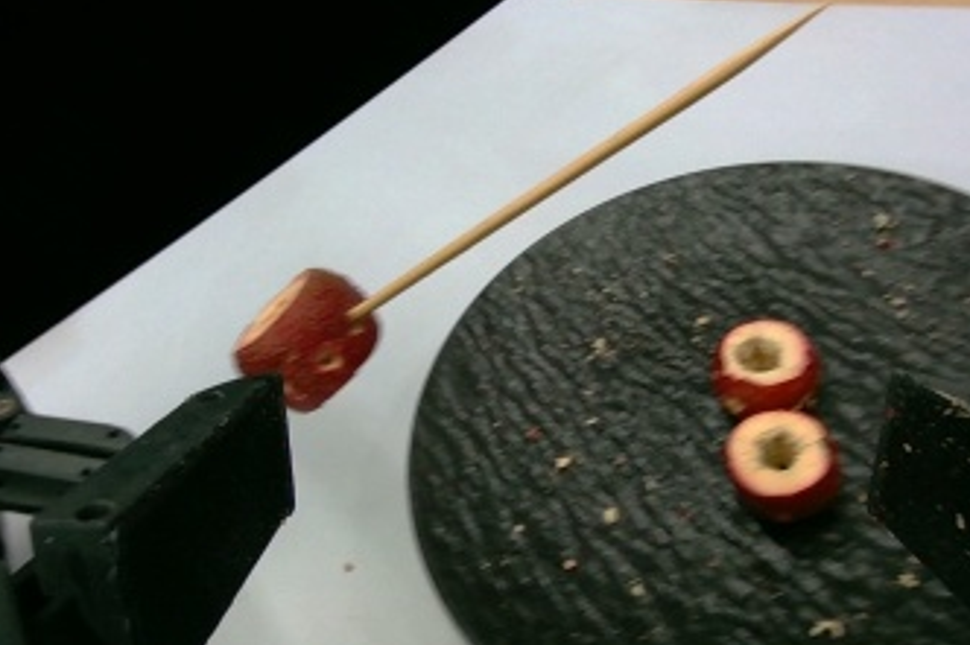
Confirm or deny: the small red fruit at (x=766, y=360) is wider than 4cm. no
